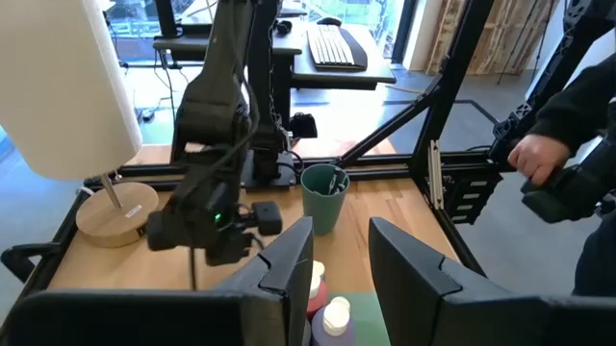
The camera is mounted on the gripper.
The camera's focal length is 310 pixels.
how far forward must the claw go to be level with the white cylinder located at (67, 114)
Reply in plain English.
29.5 cm forward.
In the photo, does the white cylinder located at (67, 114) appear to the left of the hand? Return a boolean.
True
